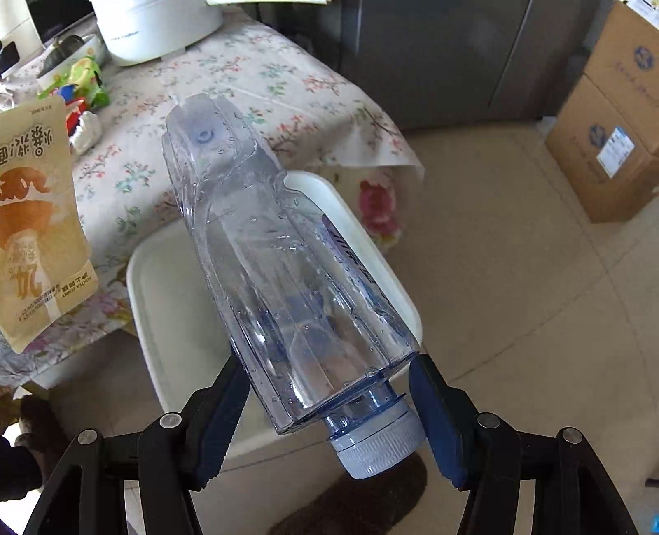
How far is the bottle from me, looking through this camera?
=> 9cm.
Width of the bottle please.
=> 6cm.
